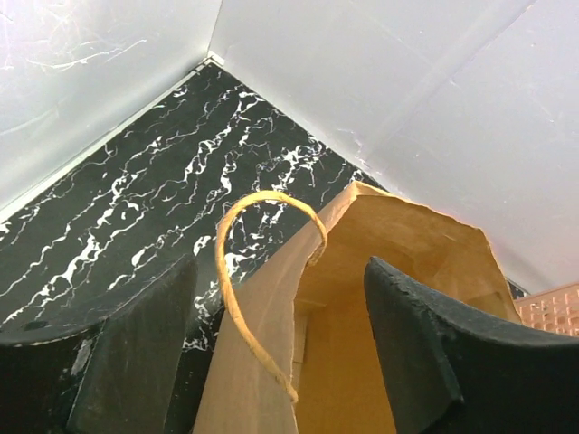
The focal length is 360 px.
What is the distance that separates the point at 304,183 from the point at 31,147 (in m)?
0.418

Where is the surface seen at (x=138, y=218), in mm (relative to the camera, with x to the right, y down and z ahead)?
(-201, -2, 493)

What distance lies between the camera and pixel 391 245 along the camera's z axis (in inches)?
13.44

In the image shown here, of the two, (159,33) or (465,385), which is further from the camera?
(159,33)

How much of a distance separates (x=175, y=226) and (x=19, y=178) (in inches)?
8.01

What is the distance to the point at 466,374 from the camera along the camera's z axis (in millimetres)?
66

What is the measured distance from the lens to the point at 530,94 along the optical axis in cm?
55.1

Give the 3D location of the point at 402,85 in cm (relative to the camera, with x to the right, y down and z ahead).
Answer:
(20.9, -23.5, 61.8)

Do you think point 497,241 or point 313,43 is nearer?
point 313,43

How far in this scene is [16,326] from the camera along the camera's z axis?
14.92 inches

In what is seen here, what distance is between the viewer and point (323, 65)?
0.650m

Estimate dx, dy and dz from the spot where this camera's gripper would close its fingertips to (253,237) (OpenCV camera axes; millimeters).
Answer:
(-44, 9, 408)

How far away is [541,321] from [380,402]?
43.2 cm

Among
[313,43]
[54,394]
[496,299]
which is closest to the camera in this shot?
[54,394]

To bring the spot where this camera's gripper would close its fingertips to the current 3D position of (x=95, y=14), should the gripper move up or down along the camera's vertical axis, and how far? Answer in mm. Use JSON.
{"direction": "up", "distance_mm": 249}

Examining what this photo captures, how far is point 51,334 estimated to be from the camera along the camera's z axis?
0.067 metres

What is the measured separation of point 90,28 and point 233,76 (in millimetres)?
346

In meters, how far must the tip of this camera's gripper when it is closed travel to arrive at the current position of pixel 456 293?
0.231

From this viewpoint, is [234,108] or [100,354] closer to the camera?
[100,354]

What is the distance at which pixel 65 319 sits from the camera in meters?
0.081

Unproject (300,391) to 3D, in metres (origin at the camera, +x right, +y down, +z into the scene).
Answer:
(0.024, 0.230, 0.471)

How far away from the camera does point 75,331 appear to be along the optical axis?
7.0 centimetres

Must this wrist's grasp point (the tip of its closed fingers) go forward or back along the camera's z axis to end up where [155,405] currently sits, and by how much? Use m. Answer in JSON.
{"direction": "back", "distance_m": 0.044}

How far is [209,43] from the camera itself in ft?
2.321

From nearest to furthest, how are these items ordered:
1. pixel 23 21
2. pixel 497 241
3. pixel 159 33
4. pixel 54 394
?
pixel 54 394, pixel 23 21, pixel 159 33, pixel 497 241

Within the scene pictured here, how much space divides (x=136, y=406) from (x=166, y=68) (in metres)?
0.628

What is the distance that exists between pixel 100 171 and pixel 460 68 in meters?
0.576
